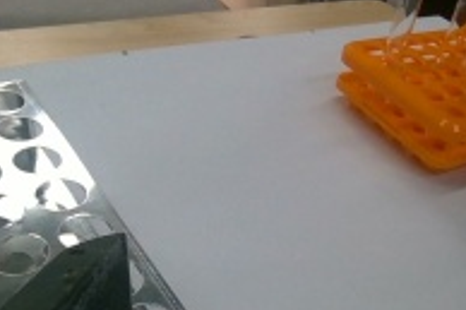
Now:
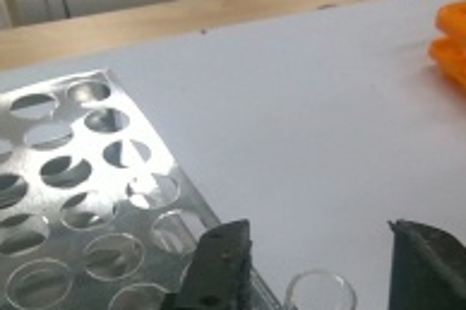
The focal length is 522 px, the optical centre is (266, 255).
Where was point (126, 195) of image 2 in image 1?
[35, 199]
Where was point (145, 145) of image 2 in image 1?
[56, 152]
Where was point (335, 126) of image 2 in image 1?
[248, 146]
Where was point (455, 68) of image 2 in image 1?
[359, 99]
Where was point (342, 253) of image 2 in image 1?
[249, 263]
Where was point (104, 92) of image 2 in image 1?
[18, 102]
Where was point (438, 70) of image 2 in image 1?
[345, 101]
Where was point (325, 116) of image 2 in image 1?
[239, 137]
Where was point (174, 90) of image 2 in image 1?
[93, 106]
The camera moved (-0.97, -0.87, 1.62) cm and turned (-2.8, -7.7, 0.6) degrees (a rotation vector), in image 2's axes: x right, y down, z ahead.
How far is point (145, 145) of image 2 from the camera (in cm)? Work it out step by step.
Same point in image 1: (56, 152)
Lens distortion: small
With the camera's turn undone = (56, 152) rotated by (2.8, 7.7, -0.6) degrees = (131, 132)
Parallax in x = 131 - 145 = -14 px
Pixels from centre = 131 - 266 = -135 px
Depth = (focal length * move right - pixels from centre * move ahead) / parallax = (522 * (-0.97) - (-135) * 1.62) / (-14) = (-506.34 - (-218.7)) / (-14) = -287.64 / (-14) = 20.5 cm
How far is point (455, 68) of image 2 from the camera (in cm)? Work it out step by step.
Same point in image 1: (359, 99)
Lens distortion: small
With the camera's turn undone = (359, 99) rotated by (2.8, 7.7, -0.6) degrees = (434, 63)
Parallax in x = 434 - 455 = -21 px
Pixels from centre = 434 - 266 = 168 px
Depth = (focal length * move right - pixels from centre * move ahead) / parallax = (522 * (-0.97) - 168 * 1.62) / (-21) = (-506.34 - 272.16) / (-21) = -778.5 / (-21) = 37.1 cm
